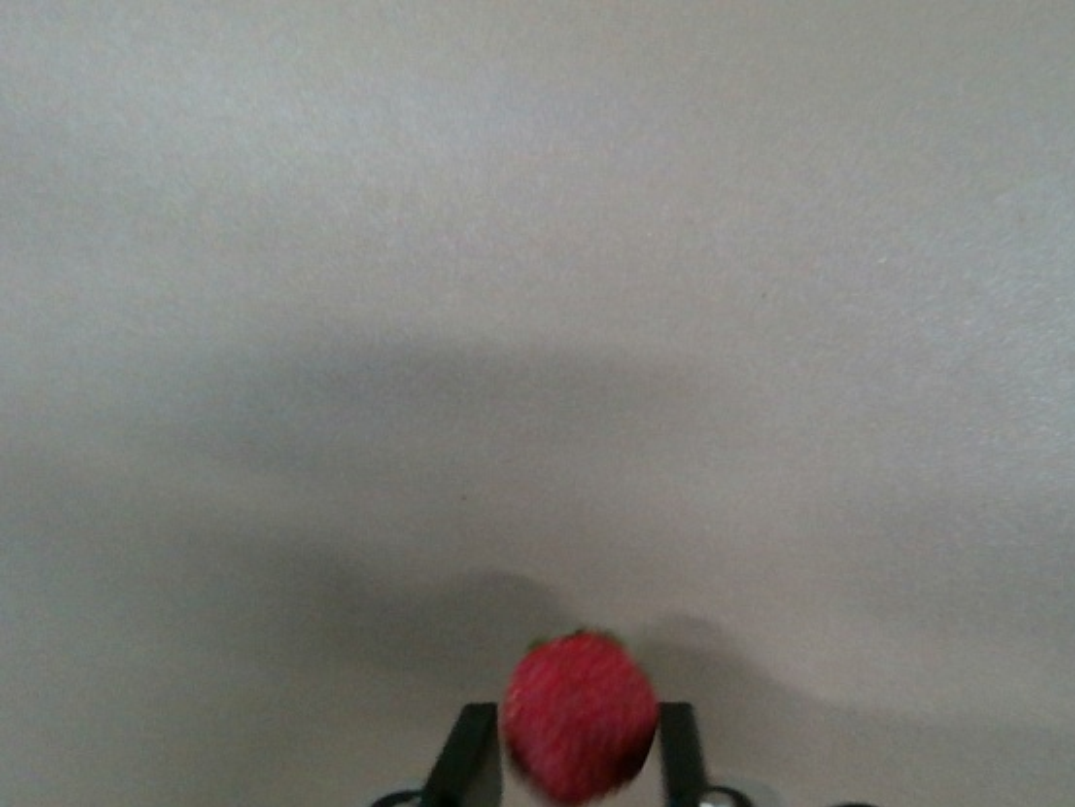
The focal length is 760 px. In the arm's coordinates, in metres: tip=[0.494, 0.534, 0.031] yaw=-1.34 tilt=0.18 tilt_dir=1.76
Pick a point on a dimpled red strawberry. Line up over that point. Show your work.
Dimpled red strawberry: pixel (578, 720)
Where the gripper would land: (577, 743)
Offset right in the picture ≈ 0.005 m
Offset up in the picture ≈ 0.014 m
Picture right, in the arm's axes = (cos(yaw), sin(yaw)) = (cos(-1.34), sin(-1.34)) = (0.229, -0.973)
Picture up, in the arm's axes = (-sin(yaw), cos(yaw)) = (0.973, 0.229)
Move = offset right * picture right + offset up * picture up = 0.005 * (0.229, -0.973) + 0.014 * (0.973, 0.229) = (0.015, -0.002) m
New position = tip + move = (0.494, 0.534) + (0.015, -0.002) = (0.509, 0.532) m
Distance to move = sqrt(0.015^2 + (-0.002)^2) = 0.015 m
Lined up before moving (within 0.02 m)? 0.015 < 0.02, so yes
